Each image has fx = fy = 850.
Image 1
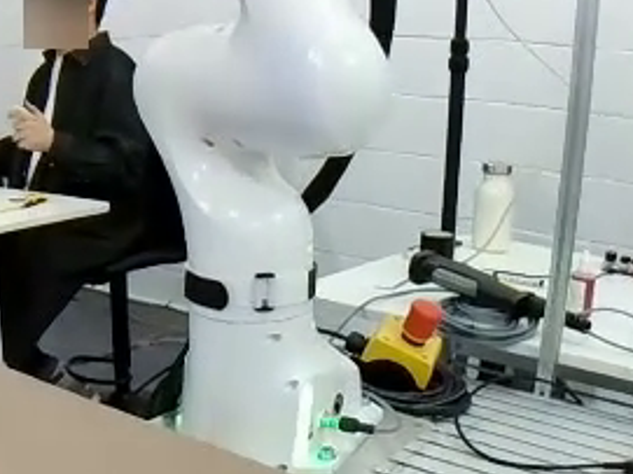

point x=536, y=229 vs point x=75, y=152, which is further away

point x=536, y=229

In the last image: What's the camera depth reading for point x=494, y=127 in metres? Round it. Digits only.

2.7

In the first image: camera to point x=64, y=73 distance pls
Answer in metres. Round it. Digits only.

2.3

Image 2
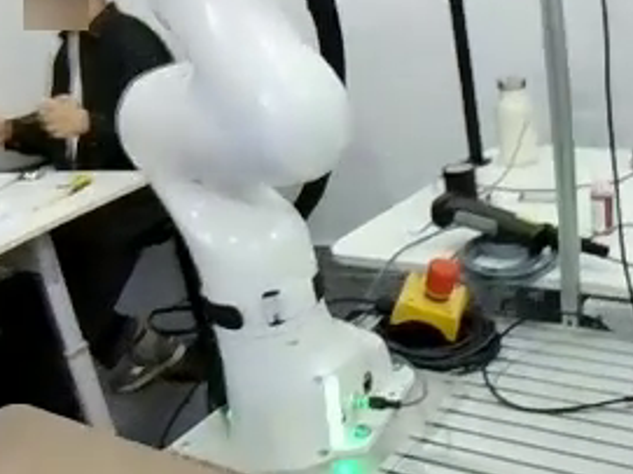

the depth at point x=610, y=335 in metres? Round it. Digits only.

1.0

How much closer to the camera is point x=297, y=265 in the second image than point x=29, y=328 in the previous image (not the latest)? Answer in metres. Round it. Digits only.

1.5

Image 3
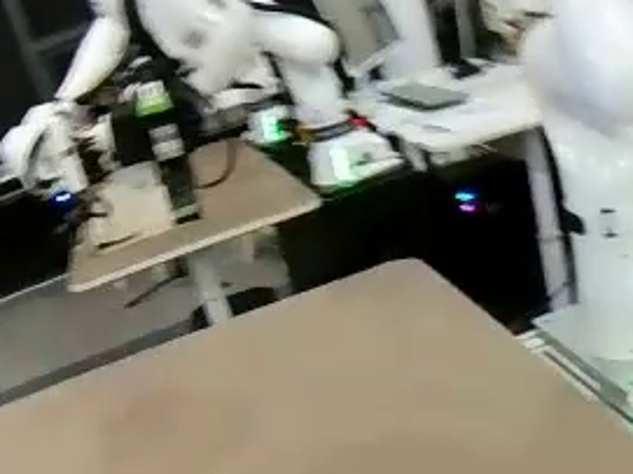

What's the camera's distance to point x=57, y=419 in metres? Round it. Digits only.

0.9

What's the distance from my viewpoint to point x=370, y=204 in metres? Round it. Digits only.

2.4

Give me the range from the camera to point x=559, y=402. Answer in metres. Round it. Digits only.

0.7

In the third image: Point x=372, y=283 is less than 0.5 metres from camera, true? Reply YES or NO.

NO

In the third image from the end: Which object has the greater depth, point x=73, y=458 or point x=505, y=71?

point x=505, y=71

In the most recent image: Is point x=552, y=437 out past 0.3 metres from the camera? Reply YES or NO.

YES

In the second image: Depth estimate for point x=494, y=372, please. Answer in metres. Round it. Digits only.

0.9

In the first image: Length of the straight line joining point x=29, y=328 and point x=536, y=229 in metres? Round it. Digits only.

1.6

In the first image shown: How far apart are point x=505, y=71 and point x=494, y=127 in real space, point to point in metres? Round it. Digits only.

0.2

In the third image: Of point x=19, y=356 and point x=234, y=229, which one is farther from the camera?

point x=19, y=356

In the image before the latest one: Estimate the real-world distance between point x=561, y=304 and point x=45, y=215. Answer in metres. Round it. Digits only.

1.2

